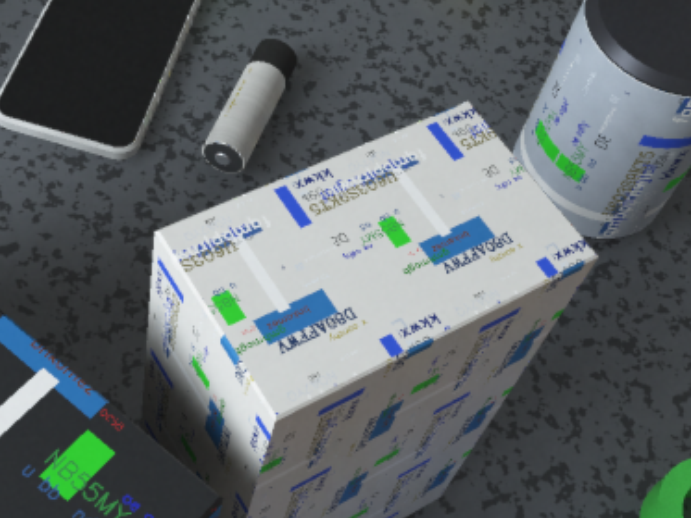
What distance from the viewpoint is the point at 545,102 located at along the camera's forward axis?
20.20 inches

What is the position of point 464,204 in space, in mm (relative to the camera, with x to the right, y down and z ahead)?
(32, -15, 316)

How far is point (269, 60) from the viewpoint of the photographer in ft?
1.781

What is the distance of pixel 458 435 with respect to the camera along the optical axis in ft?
1.289

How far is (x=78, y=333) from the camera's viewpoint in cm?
47.2

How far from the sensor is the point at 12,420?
0.277 m

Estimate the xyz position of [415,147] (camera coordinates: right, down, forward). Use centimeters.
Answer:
(2.0, -3.1, 32.4)

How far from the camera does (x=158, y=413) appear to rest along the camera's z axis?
36.6cm

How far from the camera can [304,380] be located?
279mm

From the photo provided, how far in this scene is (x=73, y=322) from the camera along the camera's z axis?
474 mm

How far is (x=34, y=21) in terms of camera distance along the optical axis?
0.558 metres
